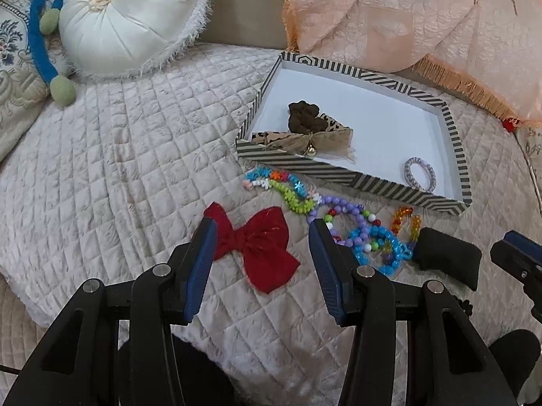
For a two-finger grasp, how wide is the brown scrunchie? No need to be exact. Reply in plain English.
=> That'd be about 46 millimeters.
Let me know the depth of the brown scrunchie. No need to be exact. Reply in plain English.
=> Roughly 317 millimeters from the viewpoint.
